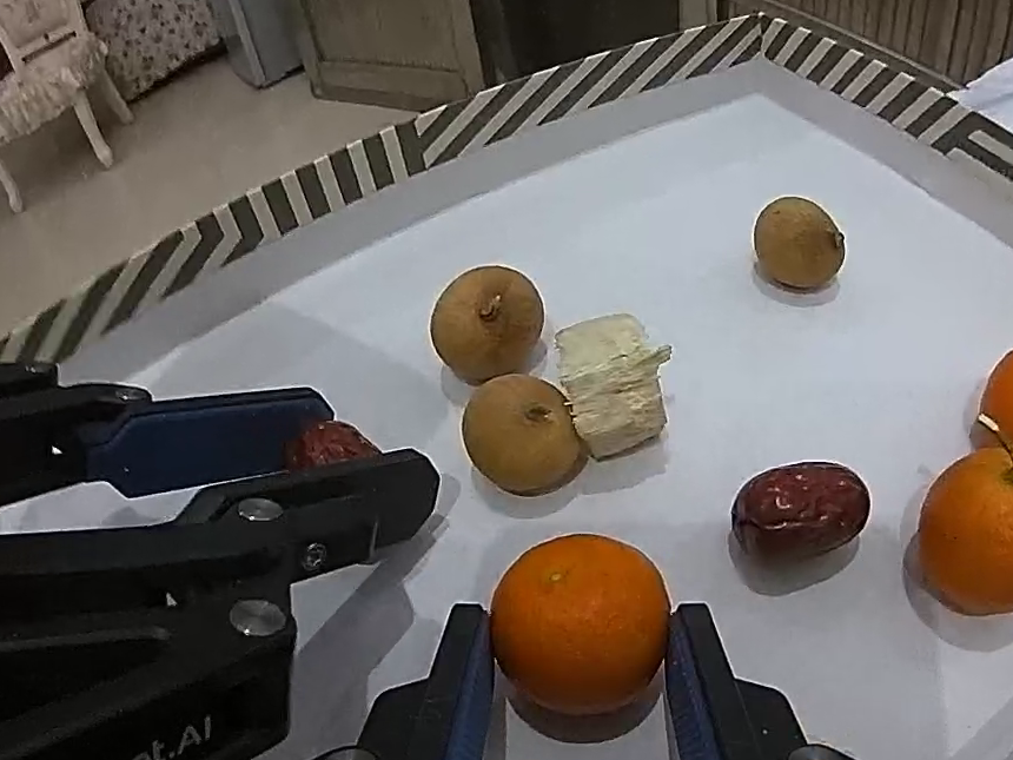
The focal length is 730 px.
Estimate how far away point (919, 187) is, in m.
0.217
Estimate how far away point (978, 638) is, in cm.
12.7
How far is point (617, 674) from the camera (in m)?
0.113
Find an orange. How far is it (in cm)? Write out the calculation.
Location: (577, 610)
Edge pixels: (580, 535), (580, 714)
Span in pixels = 714 − 535 = 179 px
Real span ≈ 3.0 cm
Distance from the camera = focal length × real span / span in pixels = 730 × 3.0 / 179 = 12.2 cm
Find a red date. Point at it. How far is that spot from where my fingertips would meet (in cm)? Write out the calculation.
Where the fingertips would meet: pixel (572, 646), depth ≈ 12.9 cm
Red date: pixel (807, 510), depth ≈ 12.9 cm
Ahead = object depth − fingertip depth = 12.9 − 12.9 = 0.0 cm
Right of the fingertips ≈ 4.4 cm
Down from the fingertips ≈ -2.5 cm
Distance = √(ahead² + right² + down²) = √(0.0² + 4.4² + (-2.5)²) = 5.1 cm
